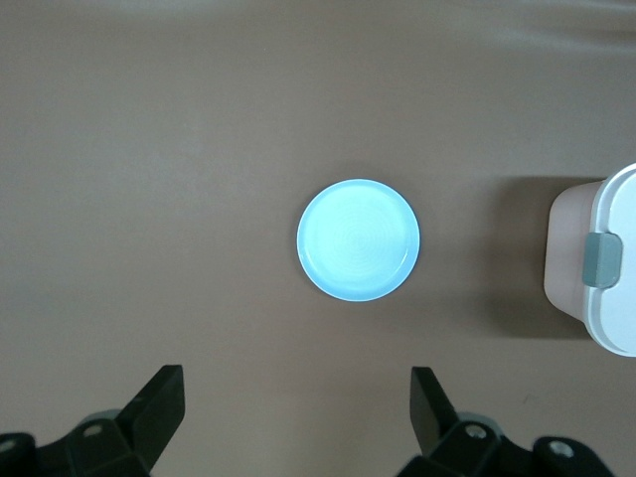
Question: Would you say the box seen at (595, 266) lies more than 20 centimeters from where the camera is?
Answer: yes

Question: distance from camera to the blue plate seen at (359, 240)? Measure in cm. Round it.
Answer: around 60 centimeters

Question: So how far away from us is pixel (457, 17) in this picture? Measure in cm. Round it.
Answer: around 57 centimeters

Question: Checking: how far is the box seen at (595, 266) from the blue plate seen at (359, 240)? Measure in cm. Round it.
Answer: around 31 centimeters

Question: 110 centimeters — is pixel (155, 345) closer than that to the camera?
Answer: yes

Question: Is pixel (349, 268) out past 100 centimeters from the camera?
Answer: no

